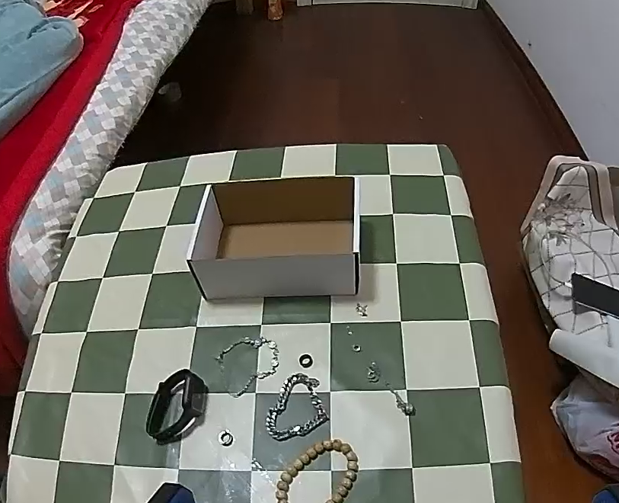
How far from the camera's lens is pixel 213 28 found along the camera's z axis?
2.216m

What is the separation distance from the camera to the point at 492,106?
1.580m

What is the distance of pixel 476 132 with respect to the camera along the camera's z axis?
4.813 ft

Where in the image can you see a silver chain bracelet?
(295, 408)

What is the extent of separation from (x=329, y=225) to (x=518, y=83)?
1511 millimetres

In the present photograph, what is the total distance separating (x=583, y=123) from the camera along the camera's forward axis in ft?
4.147

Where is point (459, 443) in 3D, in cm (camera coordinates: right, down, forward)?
(14.2, 18.2, 40.5)

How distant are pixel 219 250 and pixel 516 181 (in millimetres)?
1040

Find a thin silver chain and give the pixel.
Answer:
(246,360)

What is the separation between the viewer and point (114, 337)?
52.7 cm

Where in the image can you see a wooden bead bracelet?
(318, 481)

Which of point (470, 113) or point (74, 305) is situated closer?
point (74, 305)

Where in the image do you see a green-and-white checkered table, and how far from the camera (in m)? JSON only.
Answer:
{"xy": [443, 321], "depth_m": 0.496}

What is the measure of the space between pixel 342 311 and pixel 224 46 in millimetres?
1900

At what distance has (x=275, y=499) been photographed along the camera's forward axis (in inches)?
15.34

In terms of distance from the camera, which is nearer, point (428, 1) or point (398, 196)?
point (398, 196)

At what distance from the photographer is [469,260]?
0.549 metres

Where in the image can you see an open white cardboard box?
[277,245]

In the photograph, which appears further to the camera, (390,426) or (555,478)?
(555,478)

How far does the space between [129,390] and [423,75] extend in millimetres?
1631

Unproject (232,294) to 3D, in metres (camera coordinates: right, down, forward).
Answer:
(-0.089, 0.047, 0.539)

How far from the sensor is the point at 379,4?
7.495ft

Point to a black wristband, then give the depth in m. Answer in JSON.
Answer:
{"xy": [177, 405], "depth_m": 0.462}
